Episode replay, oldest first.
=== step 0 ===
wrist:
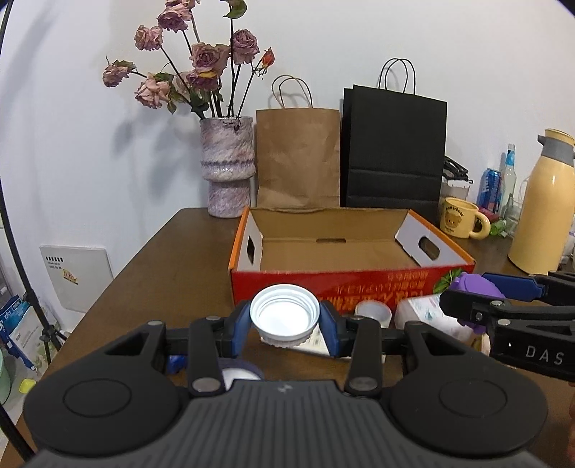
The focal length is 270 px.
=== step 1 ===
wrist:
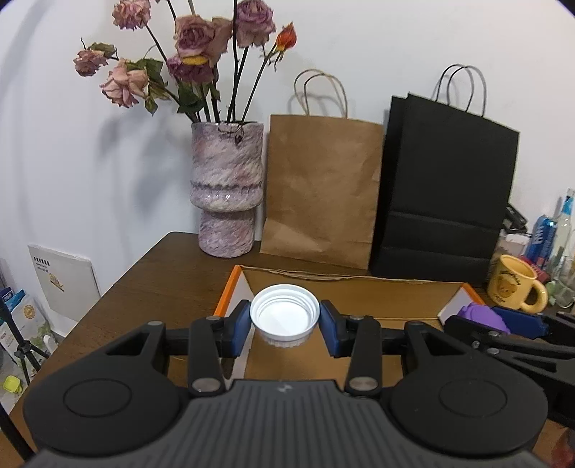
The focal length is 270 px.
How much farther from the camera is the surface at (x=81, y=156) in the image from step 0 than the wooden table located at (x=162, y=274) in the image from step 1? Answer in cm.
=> 24.6 cm
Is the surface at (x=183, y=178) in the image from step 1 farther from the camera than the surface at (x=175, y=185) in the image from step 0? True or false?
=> false
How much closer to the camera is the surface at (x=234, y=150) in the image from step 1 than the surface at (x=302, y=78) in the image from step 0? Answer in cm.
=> 20.1 cm
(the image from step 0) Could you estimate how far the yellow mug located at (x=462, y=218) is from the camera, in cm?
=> approx. 54.1 cm
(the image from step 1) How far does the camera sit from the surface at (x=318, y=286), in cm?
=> approx. 33.9 cm
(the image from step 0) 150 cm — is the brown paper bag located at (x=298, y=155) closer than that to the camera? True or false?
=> true
